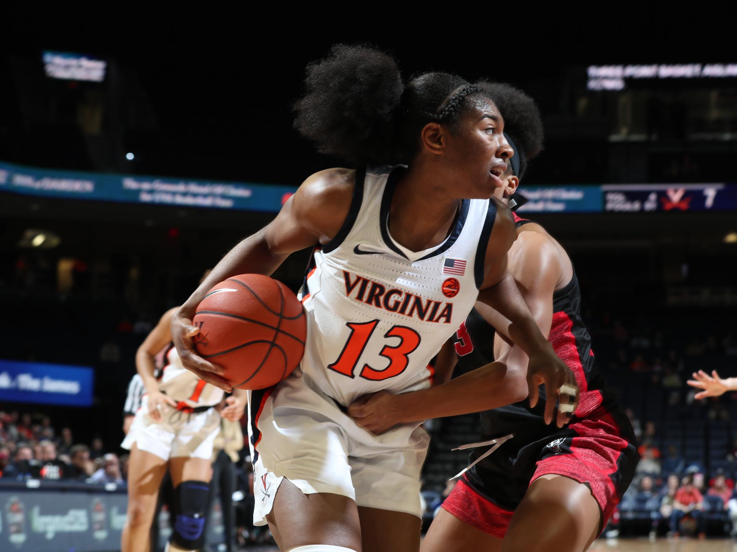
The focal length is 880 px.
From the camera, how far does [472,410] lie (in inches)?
103

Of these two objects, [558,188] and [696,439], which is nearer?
[696,439]

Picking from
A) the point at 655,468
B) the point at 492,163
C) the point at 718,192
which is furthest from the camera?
the point at 718,192

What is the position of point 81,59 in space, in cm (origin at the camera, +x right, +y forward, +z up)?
(-774, 2374, 586)

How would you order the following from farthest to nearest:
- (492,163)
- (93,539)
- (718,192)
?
1. (718,192)
2. (93,539)
3. (492,163)

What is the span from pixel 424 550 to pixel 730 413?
17.1 m

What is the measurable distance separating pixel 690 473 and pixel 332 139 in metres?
13.3

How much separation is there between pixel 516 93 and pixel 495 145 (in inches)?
50.1

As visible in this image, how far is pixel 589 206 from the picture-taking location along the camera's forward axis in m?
20.9

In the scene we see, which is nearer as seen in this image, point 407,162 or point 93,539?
point 407,162

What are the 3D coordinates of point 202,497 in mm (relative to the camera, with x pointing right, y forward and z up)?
(-1044, 5532, -1396)

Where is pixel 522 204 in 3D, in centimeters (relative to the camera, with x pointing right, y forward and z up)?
(54, 309, 25)

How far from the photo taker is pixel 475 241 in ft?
8.32

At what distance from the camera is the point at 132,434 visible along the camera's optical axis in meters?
5.57

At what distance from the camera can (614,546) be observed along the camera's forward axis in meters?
11.7

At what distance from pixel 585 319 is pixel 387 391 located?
19.7m

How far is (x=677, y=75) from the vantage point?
23.9m

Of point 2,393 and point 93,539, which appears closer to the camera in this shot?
point 93,539

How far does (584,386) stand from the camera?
2874 mm

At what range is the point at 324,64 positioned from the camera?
2637 mm

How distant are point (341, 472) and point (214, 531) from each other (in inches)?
343

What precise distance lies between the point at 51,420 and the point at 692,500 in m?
13.7

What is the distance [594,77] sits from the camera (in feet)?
79.2
